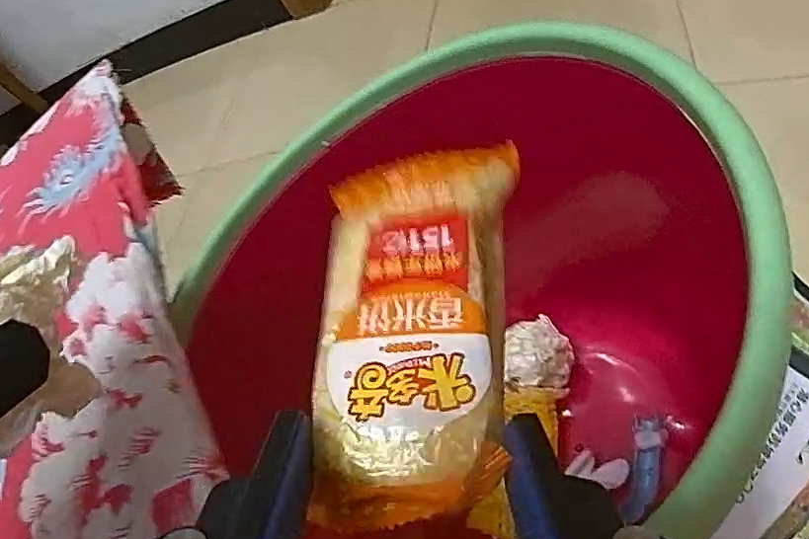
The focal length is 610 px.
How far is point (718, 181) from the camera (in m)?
0.18
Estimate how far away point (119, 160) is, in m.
0.30
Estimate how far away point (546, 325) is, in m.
0.41
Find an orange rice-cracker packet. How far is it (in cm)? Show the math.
Location: (408, 384)
Endpoints: (321, 332), (502, 340)
Span in pixels = √((502 - 321)² + (340 - 332)²) = 181 px
Real span ≈ 4.0 cm
Depth = focal length · real span / span in pixels = 610 · 4.0 / 181 = 13.5 cm
